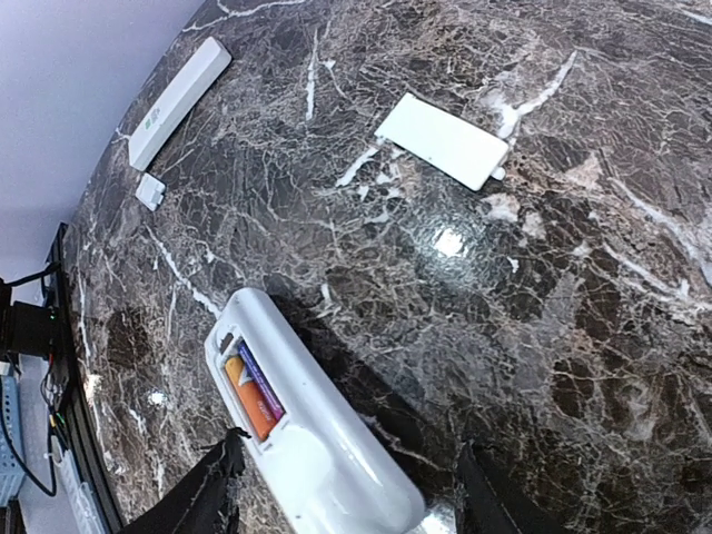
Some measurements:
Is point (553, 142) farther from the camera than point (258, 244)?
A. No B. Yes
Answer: A. No
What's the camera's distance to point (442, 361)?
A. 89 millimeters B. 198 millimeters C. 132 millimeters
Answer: C. 132 millimeters
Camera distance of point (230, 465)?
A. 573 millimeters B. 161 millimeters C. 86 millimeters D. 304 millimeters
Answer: C. 86 millimeters
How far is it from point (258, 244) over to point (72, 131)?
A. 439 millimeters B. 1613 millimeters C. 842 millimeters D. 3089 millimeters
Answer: A. 439 millimeters
